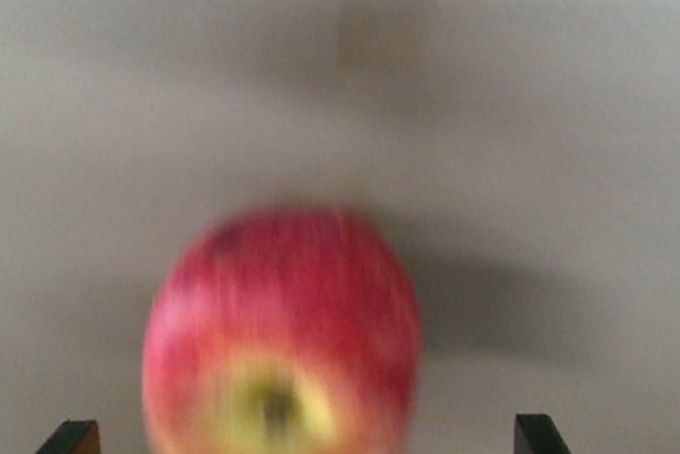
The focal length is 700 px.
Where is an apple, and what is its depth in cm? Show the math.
Location: (281, 349)
Edges: (141, 370), (416, 370)
Size in the image = 416 − 141 = 275 px
True size ≈ 6.6 cm
Depth = focal length × true size / size in the image = 700 × 6.6 / 275 = 16.8 cm
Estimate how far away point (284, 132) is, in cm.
20.1
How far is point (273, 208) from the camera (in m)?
0.209
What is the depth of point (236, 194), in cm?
20.9
